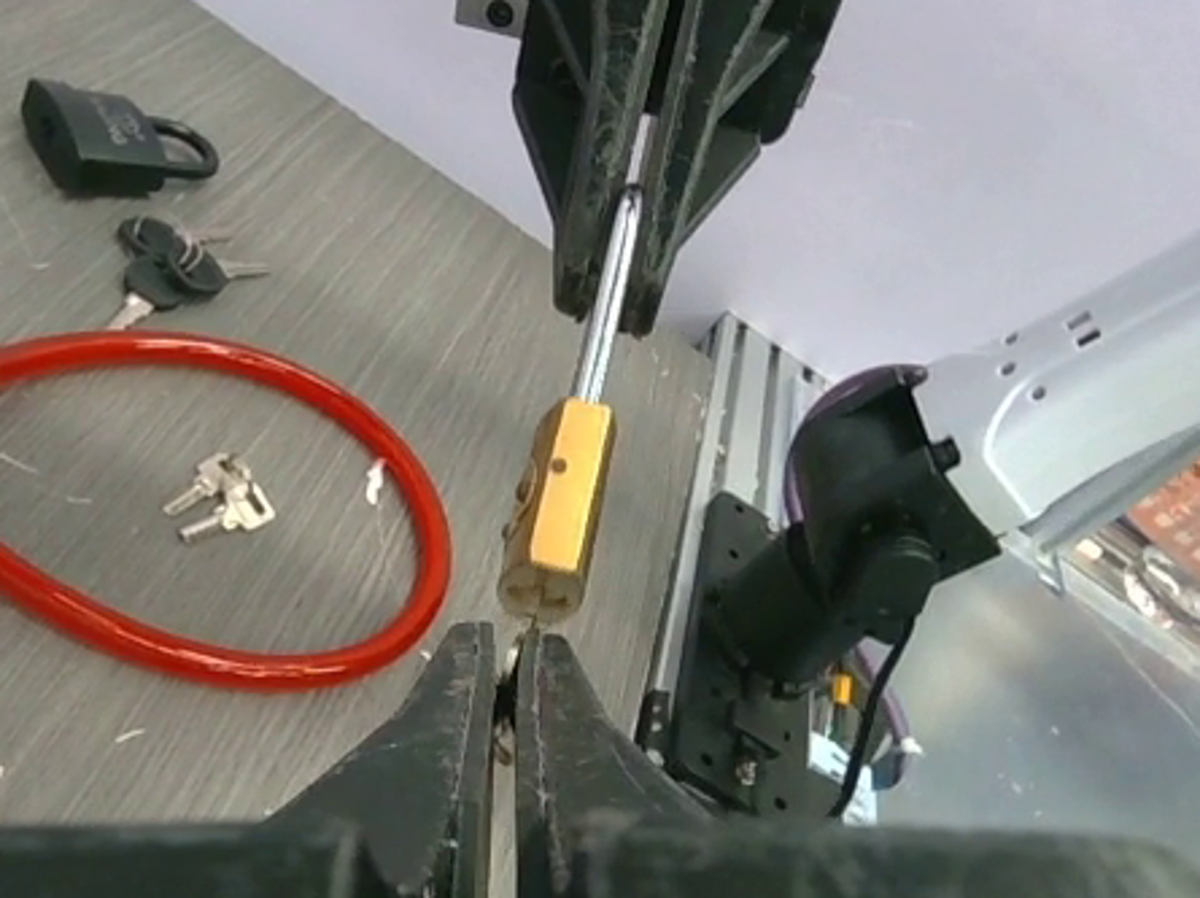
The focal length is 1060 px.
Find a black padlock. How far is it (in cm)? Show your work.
Location: (114, 130)
Endpoints: (25, 129), (214, 174)
Size in the image = √((214 − 25)² + (174 − 129)²) = 194 px
Actual size ≈ 8.7 cm
Distance from the camera = focal length × actual size / size in the image = 1060 × 8.7 / 194 = 47.5 cm
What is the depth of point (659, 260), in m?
0.172
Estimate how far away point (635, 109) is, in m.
0.172
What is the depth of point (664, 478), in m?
0.591
